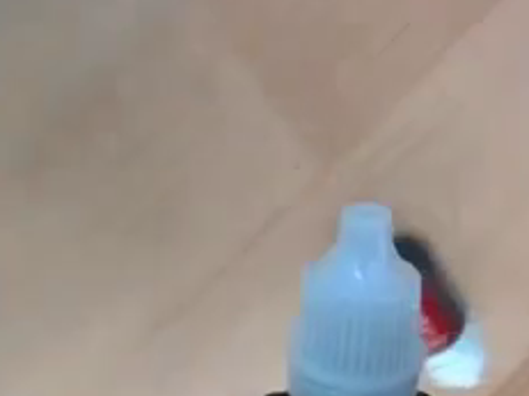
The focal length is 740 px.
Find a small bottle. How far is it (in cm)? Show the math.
Pixel: (358, 349)
Endpoints: (289, 367), (415, 390)
Span in the image = √((415 − 289)² + (390 − 367)²) = 128 px
True span ≈ 1.6 cm
Distance from the camera = focal length × true span ÷ span in the image = 740 × 1.6 ÷ 128 = 9.2 cm
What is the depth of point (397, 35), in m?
0.145
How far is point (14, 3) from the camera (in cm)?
11.2
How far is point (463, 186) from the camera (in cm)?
17.2
